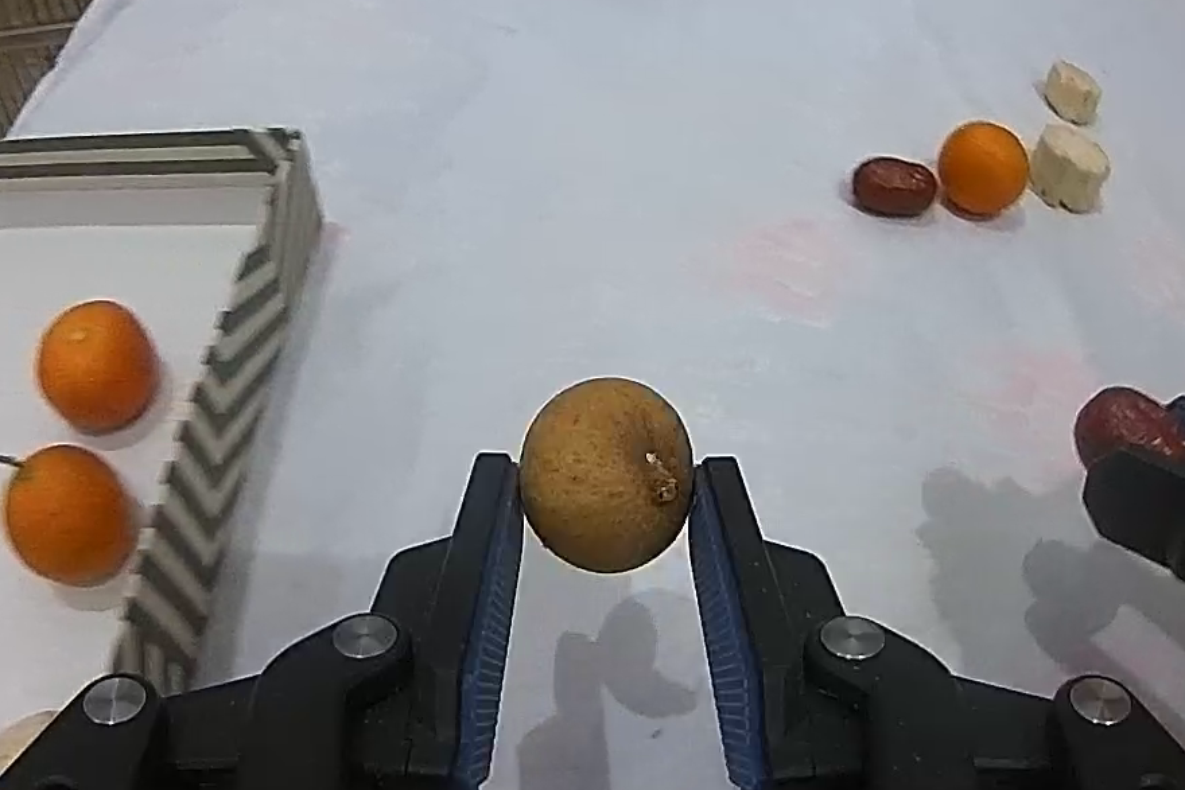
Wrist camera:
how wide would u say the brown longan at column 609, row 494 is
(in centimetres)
2.4 centimetres
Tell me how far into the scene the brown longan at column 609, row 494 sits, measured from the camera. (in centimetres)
10.9 centimetres
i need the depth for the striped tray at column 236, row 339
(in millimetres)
182 millimetres
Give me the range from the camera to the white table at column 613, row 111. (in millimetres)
294 millimetres
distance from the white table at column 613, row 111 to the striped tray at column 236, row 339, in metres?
0.163 metres
